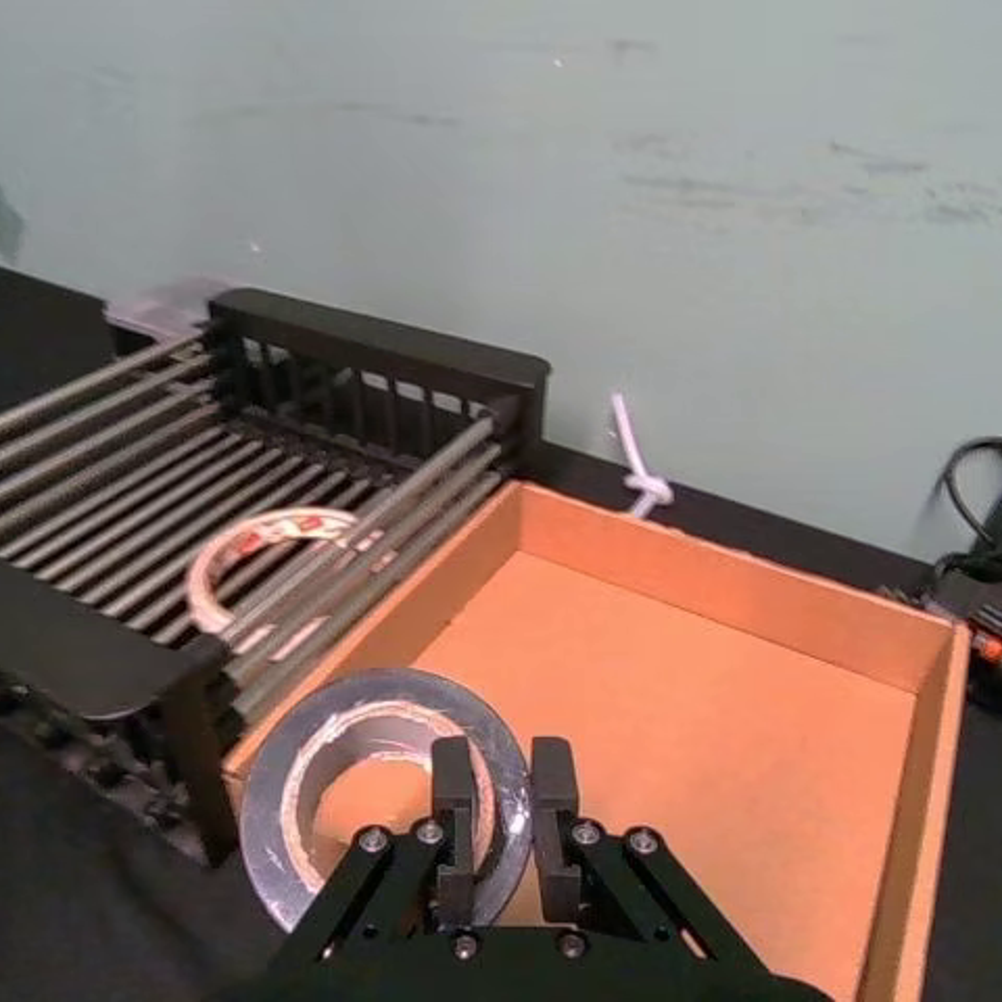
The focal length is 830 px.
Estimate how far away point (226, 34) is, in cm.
52.0
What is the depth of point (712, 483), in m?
0.470
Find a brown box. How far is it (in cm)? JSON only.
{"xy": [752, 708], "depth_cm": 33.1}
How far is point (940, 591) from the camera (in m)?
0.330
